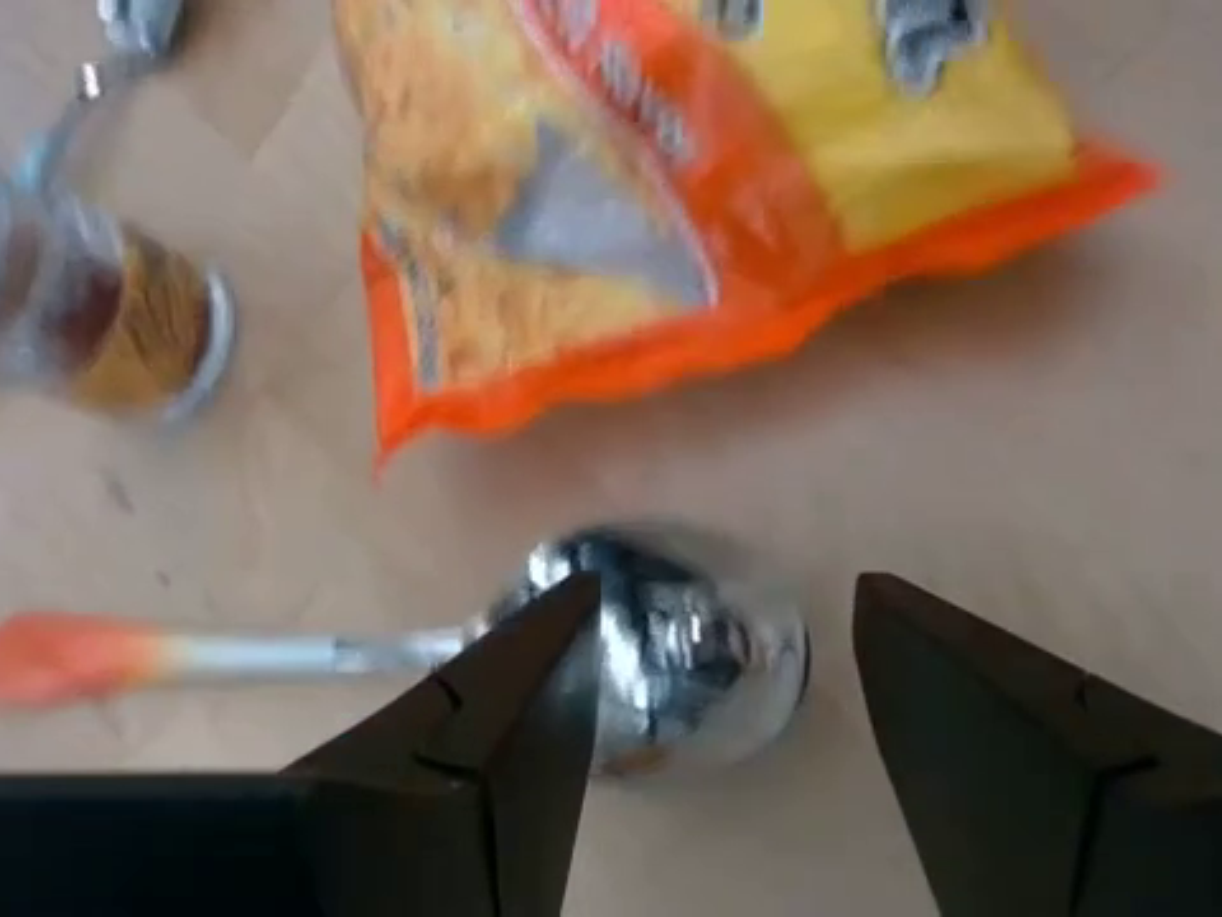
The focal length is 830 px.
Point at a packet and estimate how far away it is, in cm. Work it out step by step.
Location: (668, 169)
Opposite edges: (365, 228), (1110, 151)
Size in the image = √((1110 − 365)² + (228 − 151)²) = 749 px
True size ≈ 11.6 cm
Depth = focal length × true size / size in the image = 830 × 11.6 / 749 = 12.9 cm
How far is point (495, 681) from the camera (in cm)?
7.3
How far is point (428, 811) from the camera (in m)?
0.048
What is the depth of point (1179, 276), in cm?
12.0
